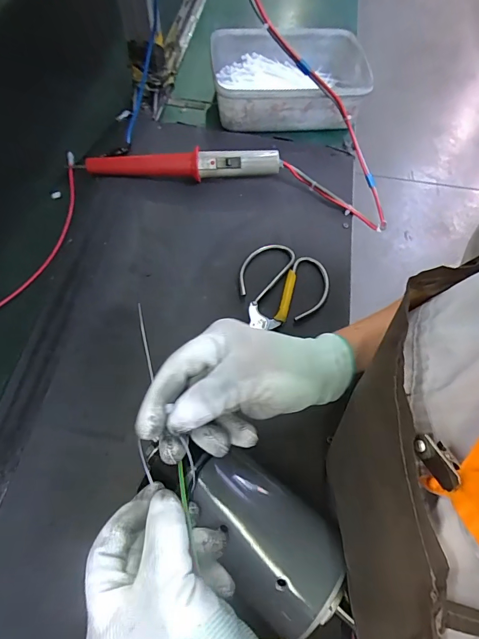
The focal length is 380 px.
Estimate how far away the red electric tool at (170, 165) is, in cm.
48.9
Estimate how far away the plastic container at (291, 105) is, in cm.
55.5
